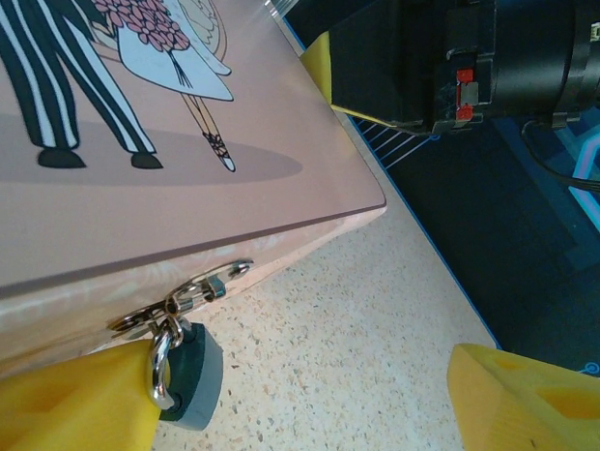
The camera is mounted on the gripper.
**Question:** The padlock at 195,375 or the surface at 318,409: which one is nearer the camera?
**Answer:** Looks like the padlock at 195,375.

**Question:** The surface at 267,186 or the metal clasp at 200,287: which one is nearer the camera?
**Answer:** Looks like the metal clasp at 200,287.

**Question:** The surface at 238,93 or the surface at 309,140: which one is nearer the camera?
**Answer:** Looks like the surface at 238,93.

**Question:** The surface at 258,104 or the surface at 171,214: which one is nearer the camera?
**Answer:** Looks like the surface at 171,214.

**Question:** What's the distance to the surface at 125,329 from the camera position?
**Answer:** The depth is 8.1 cm.

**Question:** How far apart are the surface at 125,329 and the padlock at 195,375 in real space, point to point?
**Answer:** I'd say 2.0 cm.

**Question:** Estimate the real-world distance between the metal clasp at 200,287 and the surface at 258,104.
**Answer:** They're about 7.0 cm apart.

